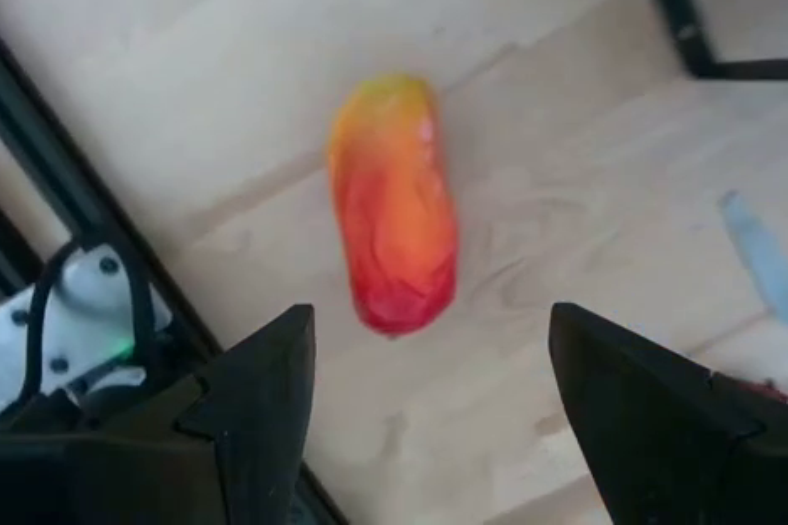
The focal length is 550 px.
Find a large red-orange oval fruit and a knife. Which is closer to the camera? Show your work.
Large red-orange oval fruit: at (384, 155), depth ≈ 22.9 cm
Knife: at (785, 291), depth ≈ 29.4 cm
Compare the depths: 22.9 < 29.4
Closer to the camera: large red-orange oval fruit
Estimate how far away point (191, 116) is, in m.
0.271
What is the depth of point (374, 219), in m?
0.232
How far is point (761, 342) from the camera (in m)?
0.302
